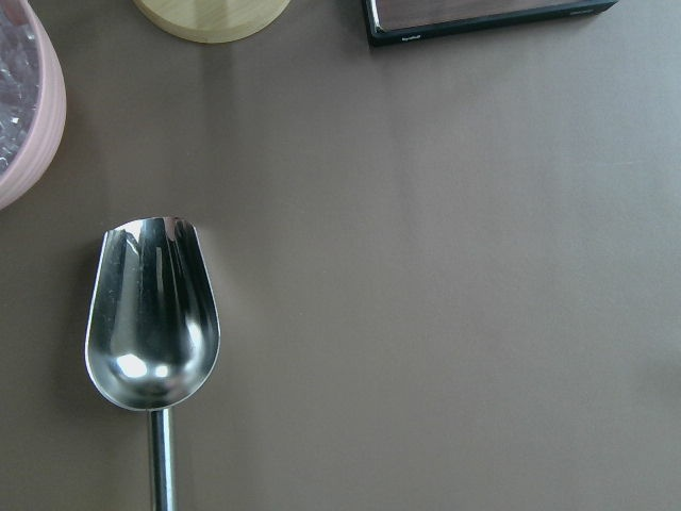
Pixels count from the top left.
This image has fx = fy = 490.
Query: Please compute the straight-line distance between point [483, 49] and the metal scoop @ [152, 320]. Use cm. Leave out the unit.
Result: 34.7
